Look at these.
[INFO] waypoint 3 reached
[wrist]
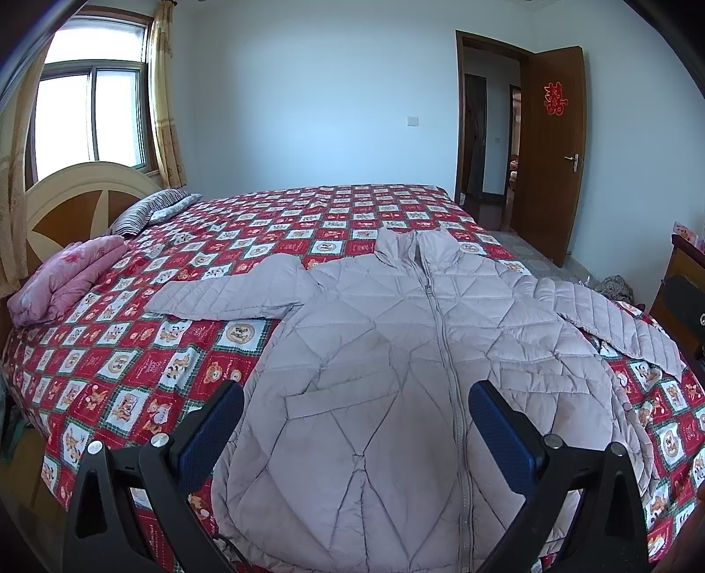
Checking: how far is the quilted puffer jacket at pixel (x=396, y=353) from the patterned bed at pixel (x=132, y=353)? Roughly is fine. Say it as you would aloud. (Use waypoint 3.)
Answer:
Forty-eight centimetres
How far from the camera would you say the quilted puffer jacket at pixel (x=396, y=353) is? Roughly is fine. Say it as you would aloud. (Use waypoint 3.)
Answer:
Thirty-four centimetres
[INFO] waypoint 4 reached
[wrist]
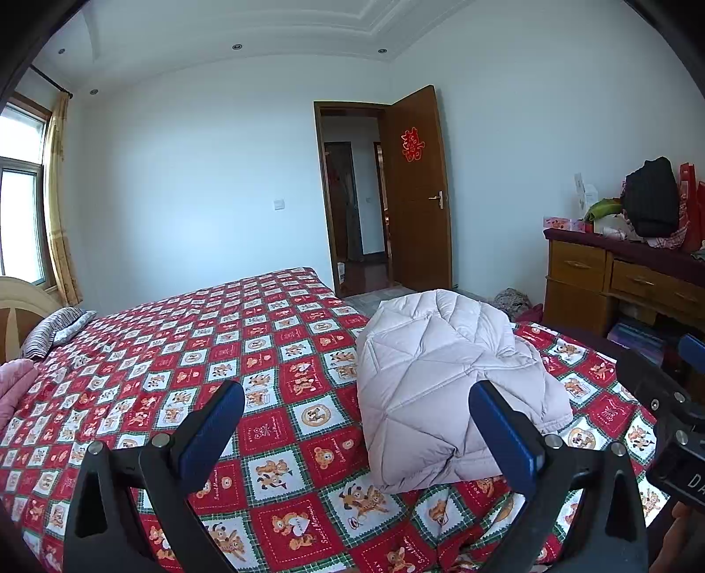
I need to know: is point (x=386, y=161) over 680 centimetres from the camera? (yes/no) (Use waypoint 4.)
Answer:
No
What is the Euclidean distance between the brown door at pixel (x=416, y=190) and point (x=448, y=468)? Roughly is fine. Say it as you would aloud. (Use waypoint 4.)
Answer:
Two hundred sixty centimetres
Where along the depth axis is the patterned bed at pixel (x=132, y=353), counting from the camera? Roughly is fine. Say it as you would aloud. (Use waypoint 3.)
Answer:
Thirty-eight centimetres
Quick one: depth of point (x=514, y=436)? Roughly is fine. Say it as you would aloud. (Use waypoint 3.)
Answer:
Seven centimetres
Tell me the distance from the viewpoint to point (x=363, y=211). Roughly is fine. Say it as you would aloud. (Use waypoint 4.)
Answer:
Four hundred thirty-five centimetres
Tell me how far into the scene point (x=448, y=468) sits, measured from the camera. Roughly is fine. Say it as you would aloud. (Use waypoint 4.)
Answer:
Twenty-four centimetres
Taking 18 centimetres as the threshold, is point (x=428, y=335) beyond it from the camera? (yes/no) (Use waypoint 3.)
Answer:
Yes
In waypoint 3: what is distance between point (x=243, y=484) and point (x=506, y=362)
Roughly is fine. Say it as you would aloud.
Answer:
Thirty-two centimetres
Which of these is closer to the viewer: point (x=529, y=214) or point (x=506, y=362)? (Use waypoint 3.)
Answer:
Point (x=506, y=362)
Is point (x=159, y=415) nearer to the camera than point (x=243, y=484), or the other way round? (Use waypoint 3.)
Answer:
Point (x=243, y=484)
